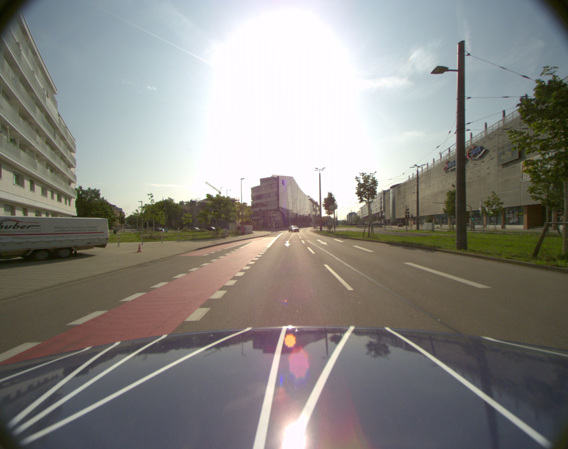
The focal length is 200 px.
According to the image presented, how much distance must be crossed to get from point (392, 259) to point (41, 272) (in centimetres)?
1406

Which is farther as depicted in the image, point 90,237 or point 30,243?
point 90,237

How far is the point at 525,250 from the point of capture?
32.2ft

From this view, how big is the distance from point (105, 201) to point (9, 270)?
190 feet

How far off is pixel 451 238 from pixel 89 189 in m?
71.6

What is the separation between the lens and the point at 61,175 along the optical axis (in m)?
27.9

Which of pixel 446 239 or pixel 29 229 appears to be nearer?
pixel 29 229

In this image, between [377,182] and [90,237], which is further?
[377,182]

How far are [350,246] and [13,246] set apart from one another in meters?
17.0

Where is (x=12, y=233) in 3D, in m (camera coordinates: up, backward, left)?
(-0.28, -8.48, 11.58)

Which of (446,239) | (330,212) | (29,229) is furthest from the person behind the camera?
(330,212)

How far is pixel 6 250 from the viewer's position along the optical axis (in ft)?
27.3

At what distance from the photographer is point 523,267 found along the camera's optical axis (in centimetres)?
612

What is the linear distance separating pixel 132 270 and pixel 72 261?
13.6 feet

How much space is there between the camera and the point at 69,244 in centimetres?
1000

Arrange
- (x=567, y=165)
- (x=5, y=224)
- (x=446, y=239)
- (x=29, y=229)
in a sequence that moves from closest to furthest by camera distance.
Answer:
(x=567, y=165)
(x=5, y=224)
(x=29, y=229)
(x=446, y=239)

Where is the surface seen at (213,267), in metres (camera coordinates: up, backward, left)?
(-1.74, -8.55, 3.07)

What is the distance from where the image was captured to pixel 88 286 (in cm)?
622

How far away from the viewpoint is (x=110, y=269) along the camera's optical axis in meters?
8.62

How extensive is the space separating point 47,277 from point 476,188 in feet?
239

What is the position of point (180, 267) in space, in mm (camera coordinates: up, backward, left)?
(-1785, -8715, 4552)

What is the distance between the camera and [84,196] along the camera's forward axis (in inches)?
1913

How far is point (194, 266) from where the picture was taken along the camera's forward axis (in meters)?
8.92
